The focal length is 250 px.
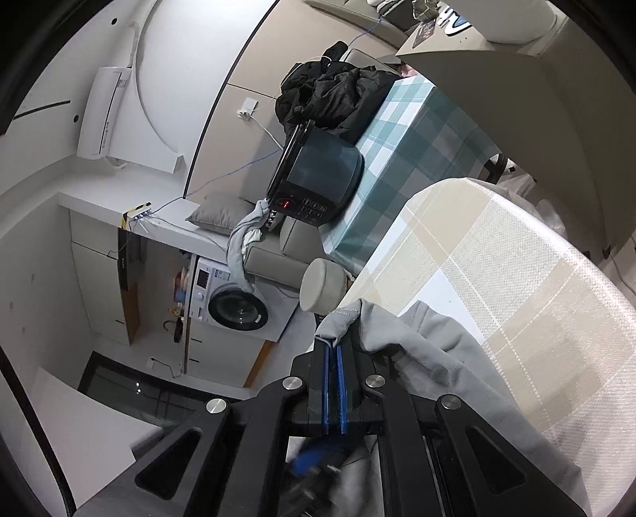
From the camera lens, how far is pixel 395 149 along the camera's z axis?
21.70 inches

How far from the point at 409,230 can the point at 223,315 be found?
2102mm

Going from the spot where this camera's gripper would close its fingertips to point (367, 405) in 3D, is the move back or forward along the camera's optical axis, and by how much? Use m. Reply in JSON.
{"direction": "back", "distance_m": 0.056}

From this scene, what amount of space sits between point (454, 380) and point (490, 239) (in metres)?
0.11

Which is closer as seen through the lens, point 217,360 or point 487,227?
point 487,227

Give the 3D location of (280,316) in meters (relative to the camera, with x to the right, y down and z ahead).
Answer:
(-0.442, 0.369, 2.110)

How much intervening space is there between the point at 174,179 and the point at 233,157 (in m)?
0.66

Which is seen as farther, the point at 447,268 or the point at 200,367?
the point at 200,367

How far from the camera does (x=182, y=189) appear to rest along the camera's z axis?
1890mm

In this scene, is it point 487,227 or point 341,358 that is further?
point 487,227

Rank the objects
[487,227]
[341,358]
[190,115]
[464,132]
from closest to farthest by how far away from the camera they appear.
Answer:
[341,358], [487,227], [464,132], [190,115]

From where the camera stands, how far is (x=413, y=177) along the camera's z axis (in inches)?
23.60

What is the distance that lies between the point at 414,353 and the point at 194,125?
235.0 centimetres

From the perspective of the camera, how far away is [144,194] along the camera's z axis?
5.405 feet

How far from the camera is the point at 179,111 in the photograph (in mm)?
1470

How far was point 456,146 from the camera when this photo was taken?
544mm

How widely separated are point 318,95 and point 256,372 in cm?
290.1

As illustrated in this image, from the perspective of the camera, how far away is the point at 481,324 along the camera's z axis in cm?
14.1

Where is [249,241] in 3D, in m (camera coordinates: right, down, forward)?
(-0.509, -0.211, 1.480)

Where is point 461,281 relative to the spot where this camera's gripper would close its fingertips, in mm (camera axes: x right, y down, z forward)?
(102, -31, 41)

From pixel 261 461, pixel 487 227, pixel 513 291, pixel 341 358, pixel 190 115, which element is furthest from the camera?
pixel 190 115

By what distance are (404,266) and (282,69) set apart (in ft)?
6.81

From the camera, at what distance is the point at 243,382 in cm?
287.9

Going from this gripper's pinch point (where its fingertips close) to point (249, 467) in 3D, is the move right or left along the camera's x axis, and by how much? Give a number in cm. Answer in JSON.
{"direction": "left", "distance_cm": 2.1}

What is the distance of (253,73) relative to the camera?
1397mm

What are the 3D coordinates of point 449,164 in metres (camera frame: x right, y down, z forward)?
(0.340, -0.313, 0.578)

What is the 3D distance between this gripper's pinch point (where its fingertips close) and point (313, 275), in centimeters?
124.2
